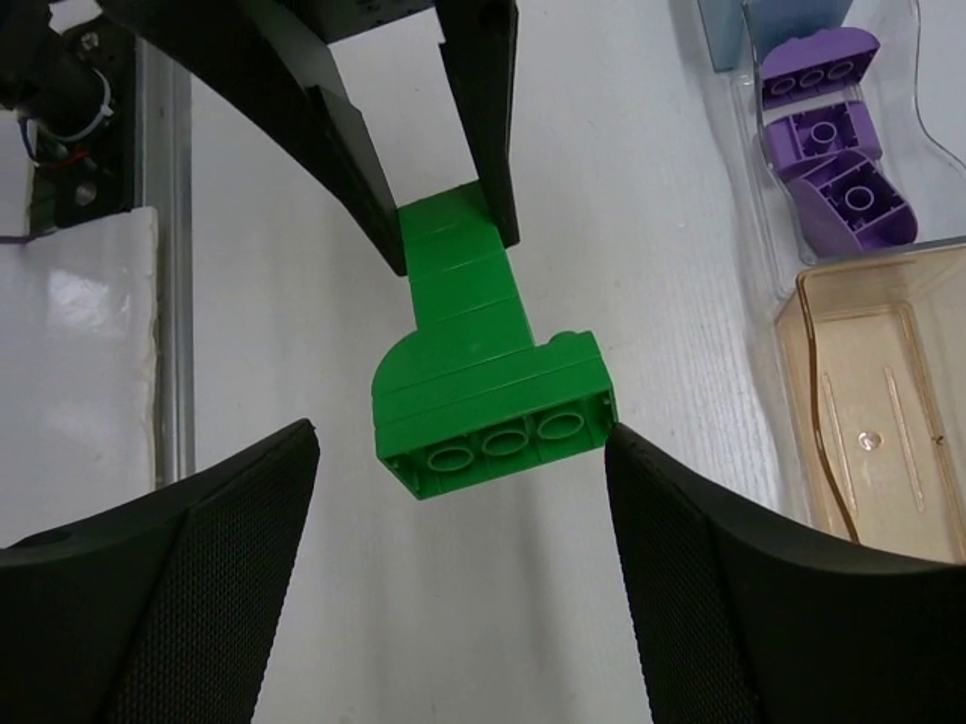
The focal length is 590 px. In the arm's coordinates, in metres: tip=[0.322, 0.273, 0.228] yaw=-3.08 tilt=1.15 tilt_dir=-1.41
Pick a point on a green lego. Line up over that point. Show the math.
Green lego: at (474, 403)
Where the gripper would land: (460, 437)
Gap right in the picture ≈ 0.003 m
Gap up in the picture ≈ 0.009 m
Picture right, in the arm's axes = (cos(yaw), sin(yaw)) = (cos(-3.08), sin(-3.08)) = (-0.998, -0.062)
Picture up, in the arm's axes = (-sin(yaw), cos(yaw)) = (0.062, -0.998)
Move = gap right × picture right + gap up × picture up = 0.003 × (-0.998, -0.062) + 0.009 × (0.062, -0.998) = (-0.002, -0.009) m
Target = tip + move = (0.322, 0.273) + (-0.002, -0.009) = (0.320, 0.264) m
Distance to move = √((-0.002)² + (-0.009)²) = 0.009 m
Already lined up (within 0.02 m)? 0.009 < 0.02, so yes
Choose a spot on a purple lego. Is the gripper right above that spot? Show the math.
Purple lego: at (820, 64)
Where the gripper would land: (460, 437)
Gap right in the picture ≈ 0.166 m
Gap up in the picture ≈ 0.239 m
Picture right, in the arm's axes = (cos(yaw), sin(yaw)) = (cos(-3.08), sin(-3.08)) = (-0.998, -0.062)
Picture up, in the arm's axes = (-sin(yaw), cos(yaw)) = (0.062, -0.998)
Move = gap right × picture right + gap up × picture up = 0.166 × (-0.998, -0.062) + 0.239 × (0.062, -0.998) = (-0.151, -0.249) m
Target = tip + move = (0.322, 0.273) + (-0.151, -0.249) = (0.171, 0.024) m
Distance to move = √((-0.151)² + (-0.249)²) = 0.291 m
Lined up (within 0.02 m)? 0.291 ≥ 0.02, so no
